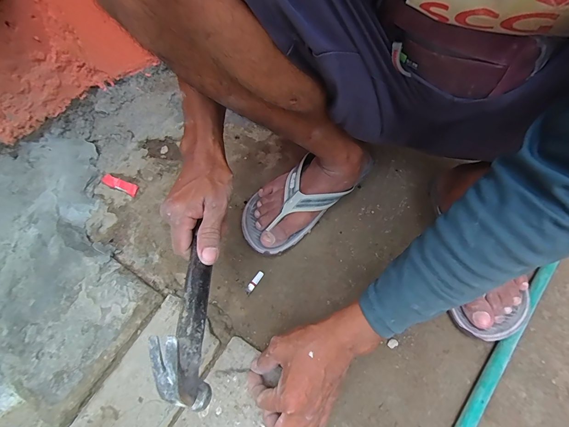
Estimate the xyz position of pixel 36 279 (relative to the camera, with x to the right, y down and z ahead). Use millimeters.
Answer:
(-367, 98, 458)

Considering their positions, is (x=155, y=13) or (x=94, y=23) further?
(x=94, y=23)

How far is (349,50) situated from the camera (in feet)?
0.924

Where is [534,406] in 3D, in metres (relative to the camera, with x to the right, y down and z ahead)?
(0.302, 0.233, 0.374)

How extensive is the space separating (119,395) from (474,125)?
0.542m

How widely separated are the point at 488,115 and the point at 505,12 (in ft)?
0.481

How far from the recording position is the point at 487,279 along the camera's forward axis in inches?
10.77

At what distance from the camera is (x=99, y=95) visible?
2.068 ft

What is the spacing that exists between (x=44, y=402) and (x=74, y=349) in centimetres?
6.3

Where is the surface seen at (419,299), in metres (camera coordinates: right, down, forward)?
(0.125, 0.080, 0.287)

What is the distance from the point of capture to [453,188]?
0.472 m

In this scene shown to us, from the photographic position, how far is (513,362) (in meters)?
0.398

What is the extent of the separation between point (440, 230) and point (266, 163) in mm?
369

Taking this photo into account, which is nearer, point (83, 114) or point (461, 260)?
point (461, 260)

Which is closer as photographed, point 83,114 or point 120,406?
point 120,406

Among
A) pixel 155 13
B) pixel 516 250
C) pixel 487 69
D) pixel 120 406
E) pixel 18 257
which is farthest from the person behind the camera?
pixel 18 257

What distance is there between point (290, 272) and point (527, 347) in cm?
33.2

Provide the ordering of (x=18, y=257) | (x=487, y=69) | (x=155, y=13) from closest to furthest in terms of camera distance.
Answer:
(x=155, y=13) < (x=487, y=69) < (x=18, y=257)

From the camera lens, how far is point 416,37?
0.290 metres

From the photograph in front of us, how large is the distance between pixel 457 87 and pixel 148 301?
45.5 centimetres

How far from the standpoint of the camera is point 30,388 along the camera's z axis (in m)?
0.391

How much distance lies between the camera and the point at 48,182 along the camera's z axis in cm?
54.8

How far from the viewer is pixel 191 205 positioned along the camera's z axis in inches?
12.80
